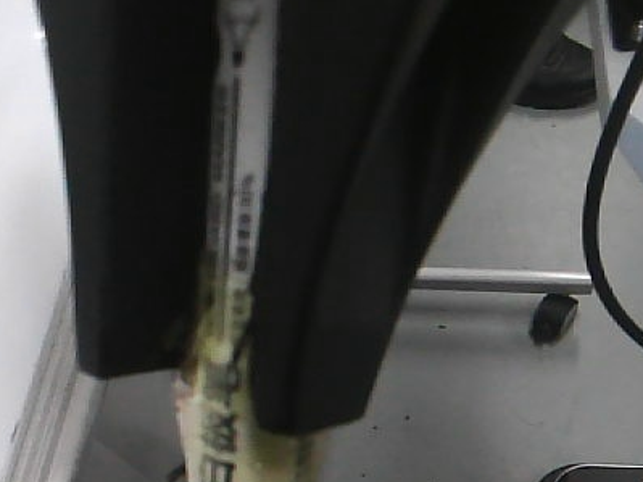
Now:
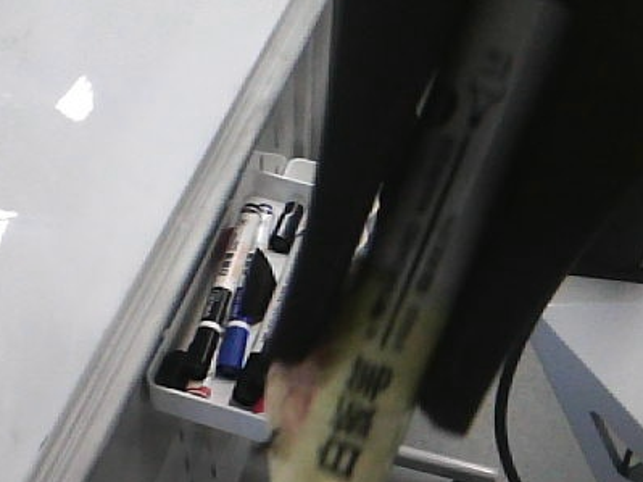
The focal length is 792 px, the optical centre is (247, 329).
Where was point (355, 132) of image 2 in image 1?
moved
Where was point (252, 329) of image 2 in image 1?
hidden
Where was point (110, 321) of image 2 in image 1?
[58, 263]
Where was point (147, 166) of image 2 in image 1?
hidden
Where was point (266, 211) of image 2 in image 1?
hidden
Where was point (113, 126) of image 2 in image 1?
[5, 5]
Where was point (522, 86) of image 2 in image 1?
moved
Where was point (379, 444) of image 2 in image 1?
moved
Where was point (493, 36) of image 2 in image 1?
moved
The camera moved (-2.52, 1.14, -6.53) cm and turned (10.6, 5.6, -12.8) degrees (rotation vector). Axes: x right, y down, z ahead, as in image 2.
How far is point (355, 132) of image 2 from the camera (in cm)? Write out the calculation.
Match in image 1: it moved, so can't triangulate
Estimated depth ≈ 10.6 cm
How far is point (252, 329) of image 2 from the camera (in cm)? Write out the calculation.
Match in image 1: hidden, so can't triangulate
Estimated depth ≈ 52.2 cm
